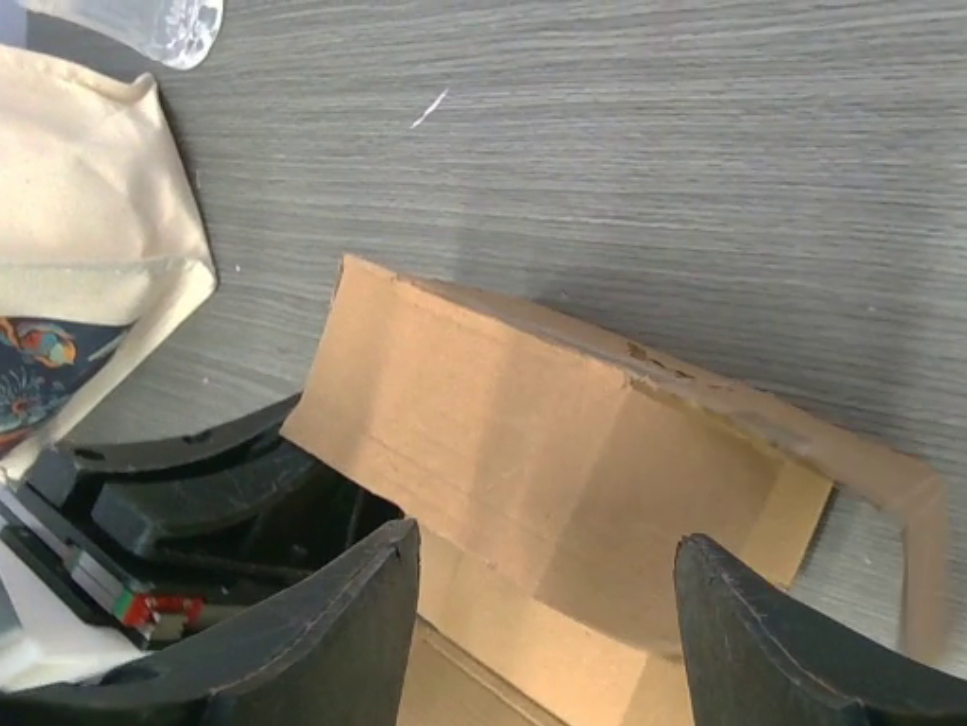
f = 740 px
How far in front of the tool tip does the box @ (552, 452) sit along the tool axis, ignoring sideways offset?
approximately 0.036 meters
